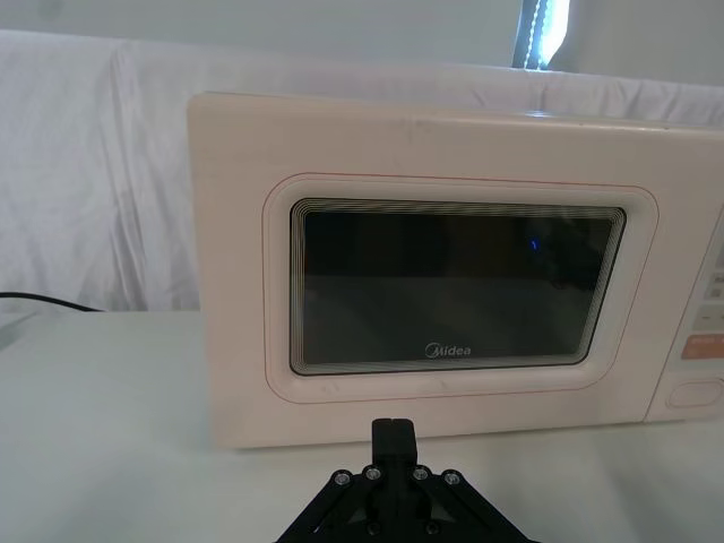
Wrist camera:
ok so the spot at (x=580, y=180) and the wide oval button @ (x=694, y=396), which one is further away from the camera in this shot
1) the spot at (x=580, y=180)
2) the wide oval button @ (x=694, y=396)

2) the wide oval button @ (x=694, y=396)

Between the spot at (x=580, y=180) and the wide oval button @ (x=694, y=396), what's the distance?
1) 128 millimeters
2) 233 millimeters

2) 233 millimeters

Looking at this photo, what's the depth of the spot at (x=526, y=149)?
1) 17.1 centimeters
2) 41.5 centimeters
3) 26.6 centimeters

3) 26.6 centimeters

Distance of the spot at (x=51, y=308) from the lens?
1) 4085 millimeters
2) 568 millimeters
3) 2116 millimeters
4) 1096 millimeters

2) 568 millimeters

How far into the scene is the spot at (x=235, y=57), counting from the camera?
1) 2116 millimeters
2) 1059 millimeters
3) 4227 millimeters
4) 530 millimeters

4) 530 millimeters

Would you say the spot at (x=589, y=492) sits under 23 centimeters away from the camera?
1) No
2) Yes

1) No

